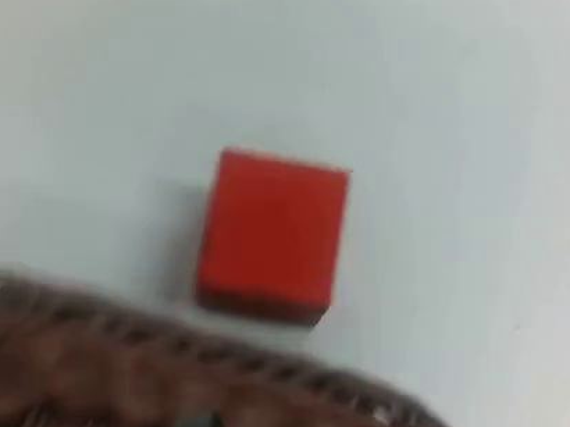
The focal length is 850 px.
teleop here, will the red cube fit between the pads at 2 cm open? nope
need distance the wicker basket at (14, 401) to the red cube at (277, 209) 10.7 cm
